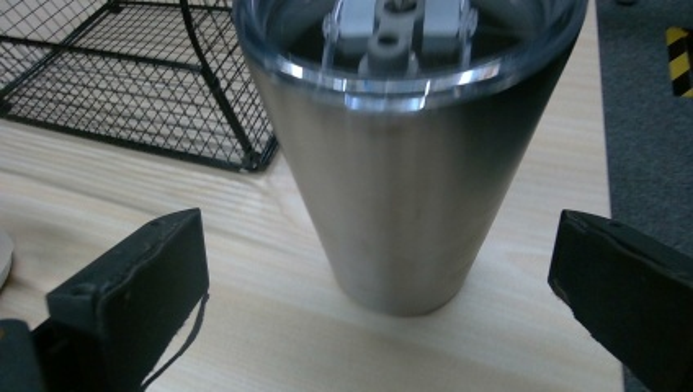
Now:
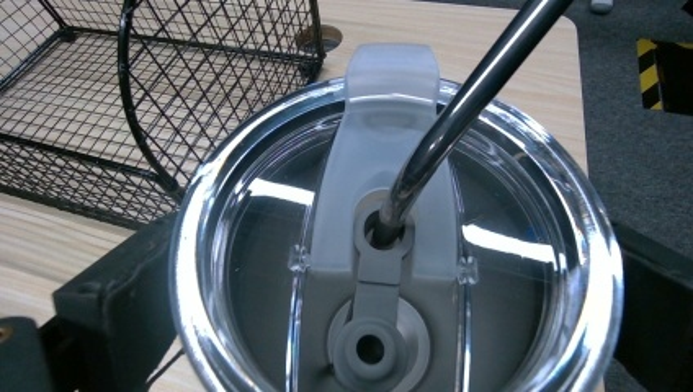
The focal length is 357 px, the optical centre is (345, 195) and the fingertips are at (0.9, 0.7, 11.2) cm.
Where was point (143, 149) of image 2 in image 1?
[193, 42]
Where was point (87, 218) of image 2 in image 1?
[132, 150]
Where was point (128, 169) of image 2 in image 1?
[177, 64]
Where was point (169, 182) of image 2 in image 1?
[212, 77]
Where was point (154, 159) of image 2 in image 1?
[200, 50]
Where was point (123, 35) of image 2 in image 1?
out of view
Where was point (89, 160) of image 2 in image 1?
[143, 60]
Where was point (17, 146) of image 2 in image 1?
[83, 56]
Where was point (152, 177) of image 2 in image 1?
[198, 69]
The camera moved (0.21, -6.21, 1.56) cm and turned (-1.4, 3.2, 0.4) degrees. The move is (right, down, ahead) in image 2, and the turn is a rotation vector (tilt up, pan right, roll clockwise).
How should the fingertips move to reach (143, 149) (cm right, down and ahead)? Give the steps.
Match in image 1: (193, 42)
Lens distortion: small
With the camera's turn undone = (193, 42) rotated by (1.4, -3.2, -0.4) degrees = (166, 29)
Shift in y = 29 − 149 = -120 px
Pixels from centre = 29 − 195 = -166 px
Depth = (focal length × move down − pixels from centre × move ahead) / shift = (357 × (-6.21) − (-166) × 1.56) / (-120) = (-2216.97 − (-258.96)) / (-120) = -1958.01 / (-120) = 16.3 cm
Right of the camera ≈ -9.4 cm
Down from the camera ≈ -2.1 cm
From the fingertips = (right, down, depth) − fingertips = (-9.4, -2.1, 16.3) − (0.9, 0.7, 11.2) = (-10.3, -2.8, 5.1) cm
Between the fingers? no
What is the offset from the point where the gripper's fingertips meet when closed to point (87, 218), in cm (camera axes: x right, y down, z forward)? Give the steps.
Match in image 1: (132, 150)
Lens distortion: small
With the camera's turn undone = (132, 150) rotated by (1.4, -3.2, -0.4) degrees = (103, 141)
Shift in y = 141 − 218 = -77 px
Pixels from centre = 141 − 195 = -54 px
Depth = (focal length × move down − pixels from centre × move ahead) / shift = (357 × (-6.21) − (-54) × 1.56) / (-77) = (-2216.97 − (-84.24)) / (-77) = -2132.73 / (-77) = 27.7 cm
Right of the camera ≈ -20.3 cm
Down from the camera ≈ 1.8 cm
From the fingertips = (right, down, depth) − fingertips = (-20.3, 1.8, 27.7) − (0.9, 0.7, 11.2) = (-21.2, 1.1, 16.5) cm
Between the fingers? no
